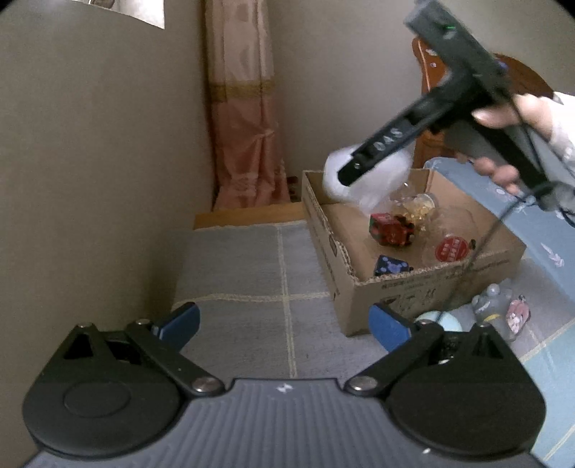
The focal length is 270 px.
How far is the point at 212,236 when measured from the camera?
384mm

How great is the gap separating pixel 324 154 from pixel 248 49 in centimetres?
66.4

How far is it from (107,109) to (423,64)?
1.199m

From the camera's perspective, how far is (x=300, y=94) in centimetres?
103.2

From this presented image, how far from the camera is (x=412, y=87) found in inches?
40.01

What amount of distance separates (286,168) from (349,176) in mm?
1055

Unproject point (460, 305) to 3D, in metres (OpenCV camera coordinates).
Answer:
(0.206, 0.075, 0.259)

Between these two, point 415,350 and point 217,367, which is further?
point 217,367

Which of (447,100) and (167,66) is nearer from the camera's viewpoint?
(447,100)

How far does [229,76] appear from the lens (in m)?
0.678

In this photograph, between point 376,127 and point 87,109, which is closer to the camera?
point 87,109

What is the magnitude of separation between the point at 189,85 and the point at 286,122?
1.964 ft

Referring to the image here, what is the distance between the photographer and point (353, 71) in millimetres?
977

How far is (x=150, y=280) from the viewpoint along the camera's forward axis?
34.5 centimetres

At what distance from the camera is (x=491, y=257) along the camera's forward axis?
0.712 ft

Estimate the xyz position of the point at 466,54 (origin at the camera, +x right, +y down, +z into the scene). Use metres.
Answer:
(0.116, -0.119, 0.108)

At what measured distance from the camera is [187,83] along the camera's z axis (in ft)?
1.782

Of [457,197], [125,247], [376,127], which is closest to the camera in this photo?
[125,247]

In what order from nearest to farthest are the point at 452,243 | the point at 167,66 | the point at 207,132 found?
the point at 452,243
the point at 167,66
the point at 207,132

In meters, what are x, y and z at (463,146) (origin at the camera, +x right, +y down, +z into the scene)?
(0.143, -0.076, 0.169)

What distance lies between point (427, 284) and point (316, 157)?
3.556 ft

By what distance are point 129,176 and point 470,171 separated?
1.179 metres

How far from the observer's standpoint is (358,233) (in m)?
0.360
